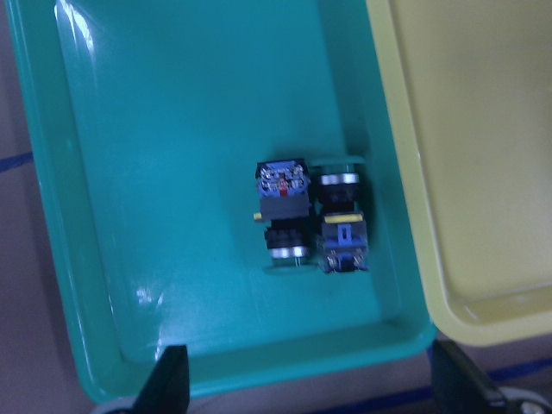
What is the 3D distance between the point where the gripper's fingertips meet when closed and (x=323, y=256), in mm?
104

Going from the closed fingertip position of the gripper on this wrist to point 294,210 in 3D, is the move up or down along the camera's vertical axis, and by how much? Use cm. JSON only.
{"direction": "up", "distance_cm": 5.6}

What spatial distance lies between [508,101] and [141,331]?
31.7 cm

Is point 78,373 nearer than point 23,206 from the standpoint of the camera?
Yes

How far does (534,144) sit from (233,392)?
0.940 ft

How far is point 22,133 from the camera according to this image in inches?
11.57

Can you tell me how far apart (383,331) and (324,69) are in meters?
0.19

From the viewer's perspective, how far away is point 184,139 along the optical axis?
29.3cm

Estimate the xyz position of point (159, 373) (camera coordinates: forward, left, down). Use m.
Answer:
(0.123, 0.036, 0.051)

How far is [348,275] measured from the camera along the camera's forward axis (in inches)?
11.56

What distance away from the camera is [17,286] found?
0.965ft

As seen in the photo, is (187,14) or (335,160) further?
(187,14)

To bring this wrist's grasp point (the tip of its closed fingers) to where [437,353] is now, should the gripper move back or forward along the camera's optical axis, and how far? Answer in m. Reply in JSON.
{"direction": "back", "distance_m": 0.020}

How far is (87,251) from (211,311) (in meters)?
0.10

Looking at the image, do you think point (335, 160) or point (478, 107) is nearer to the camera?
point (335, 160)

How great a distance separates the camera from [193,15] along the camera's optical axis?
293 millimetres

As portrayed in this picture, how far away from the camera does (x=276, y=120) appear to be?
293 millimetres

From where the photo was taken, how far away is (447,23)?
11.46 inches

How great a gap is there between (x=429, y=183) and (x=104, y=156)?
0.24 m

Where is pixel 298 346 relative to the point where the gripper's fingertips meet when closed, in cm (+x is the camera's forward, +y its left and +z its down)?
(12.7, -0.3, 4.2)

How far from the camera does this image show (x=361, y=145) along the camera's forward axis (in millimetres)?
292

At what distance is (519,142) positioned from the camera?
29.2 cm

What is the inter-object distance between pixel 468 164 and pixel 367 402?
0.625 ft

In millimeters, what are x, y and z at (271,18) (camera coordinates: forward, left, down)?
(292, 5, -137)

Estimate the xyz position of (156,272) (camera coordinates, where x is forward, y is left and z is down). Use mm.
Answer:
(294, 89, 48)
